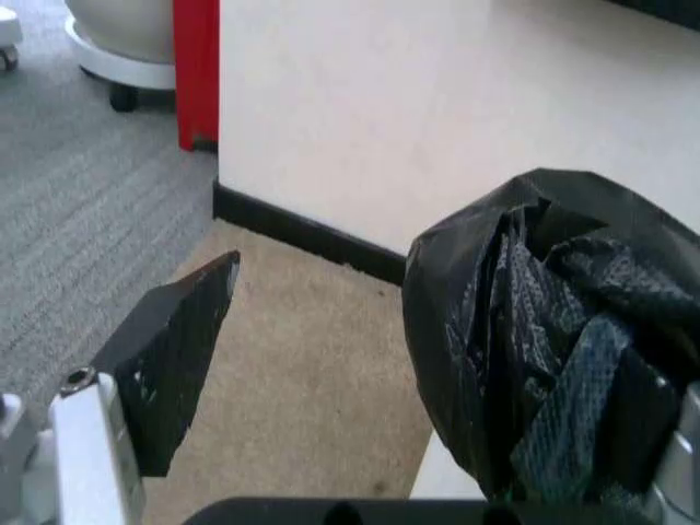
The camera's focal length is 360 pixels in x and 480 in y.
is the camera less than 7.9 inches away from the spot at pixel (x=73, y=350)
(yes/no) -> no
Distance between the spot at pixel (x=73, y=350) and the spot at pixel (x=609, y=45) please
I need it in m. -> Looks like 0.746 meters.
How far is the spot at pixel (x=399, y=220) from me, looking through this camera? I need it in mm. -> Maybe 615 millimeters.
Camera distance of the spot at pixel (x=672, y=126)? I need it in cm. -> Somewhere near 47.0 centimeters.
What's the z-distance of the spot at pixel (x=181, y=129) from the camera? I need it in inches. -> Approximately 31.5 inches.
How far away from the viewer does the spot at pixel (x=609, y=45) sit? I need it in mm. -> Approximately 450 millimeters.
